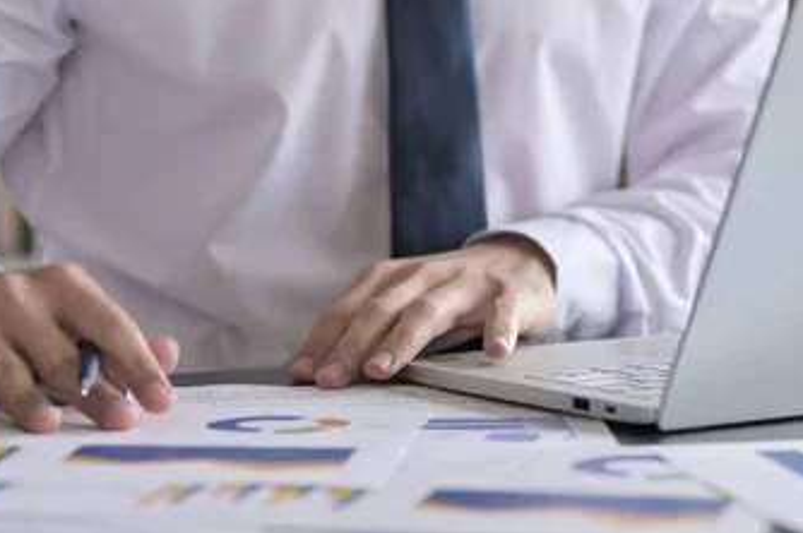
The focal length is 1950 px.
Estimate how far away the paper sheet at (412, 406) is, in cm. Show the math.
Endpoints: (181, 390), (615, 445)
Physical size ≈ 21.7 cm
Apparent size = √((615 - 181)² + (445 - 390)²) = 437 px
Depth = focal length × physical size / apparent size = 1950 × 21.7 / 437 = 96.8 cm
